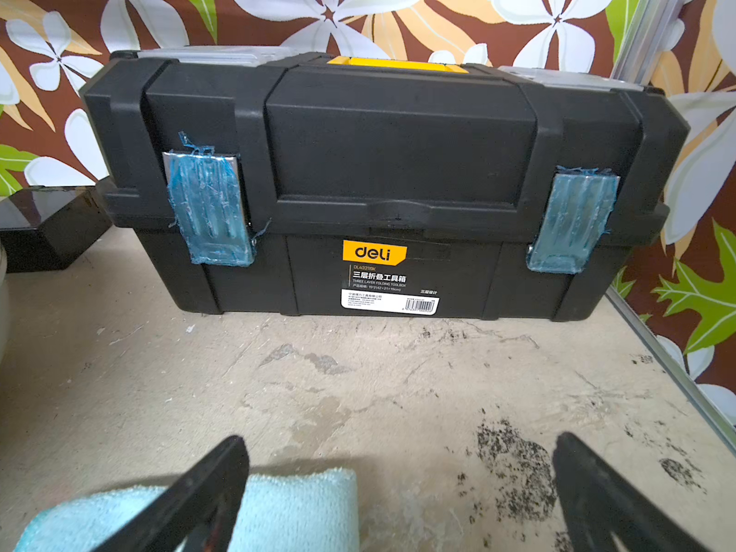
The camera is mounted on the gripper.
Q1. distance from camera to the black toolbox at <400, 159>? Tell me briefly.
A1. Close to 206 millimetres.

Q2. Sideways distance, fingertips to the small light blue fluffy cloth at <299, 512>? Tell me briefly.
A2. Looks like 50 millimetres left.

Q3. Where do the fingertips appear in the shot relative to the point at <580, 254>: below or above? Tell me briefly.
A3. In the shot, the fingertips are below the point at <580, 254>.

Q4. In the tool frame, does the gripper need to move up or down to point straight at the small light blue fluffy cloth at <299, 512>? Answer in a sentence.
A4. For pointing at the small light blue fluffy cloth at <299, 512>, the required vertical shift in the gripper's frame is down.

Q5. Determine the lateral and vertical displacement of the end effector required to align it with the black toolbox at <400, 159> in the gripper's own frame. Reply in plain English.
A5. Needs 1 millimetre right and 60 millimetres up to point at the black toolbox at <400, 159>.

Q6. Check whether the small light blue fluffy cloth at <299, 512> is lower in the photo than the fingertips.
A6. Yes.

